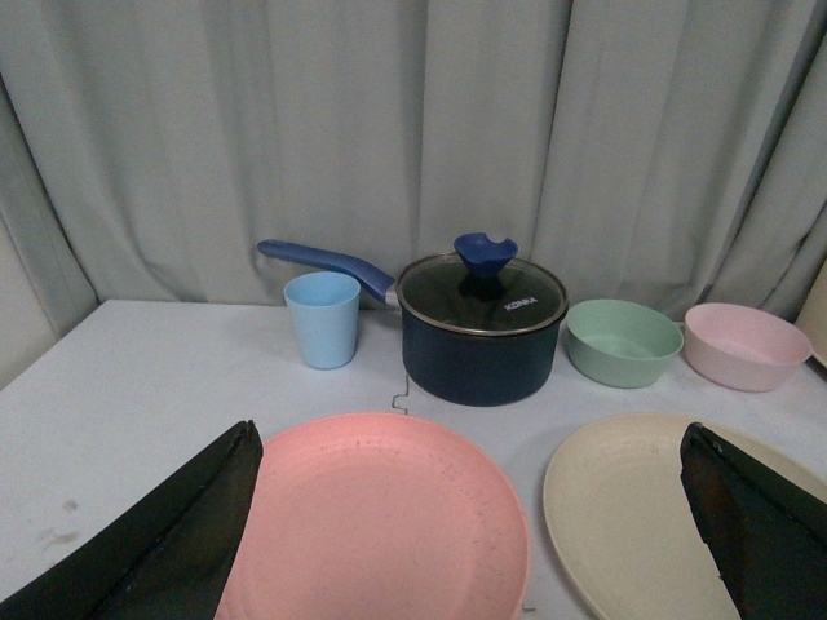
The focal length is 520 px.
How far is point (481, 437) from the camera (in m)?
0.47
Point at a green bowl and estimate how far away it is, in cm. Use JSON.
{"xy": [622, 342], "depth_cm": 60.0}
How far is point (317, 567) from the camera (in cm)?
35.3
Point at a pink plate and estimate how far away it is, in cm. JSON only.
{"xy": [383, 517], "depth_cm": 38.8}
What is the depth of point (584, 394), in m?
0.53
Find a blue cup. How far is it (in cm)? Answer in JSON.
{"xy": [334, 313], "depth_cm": 50.3}
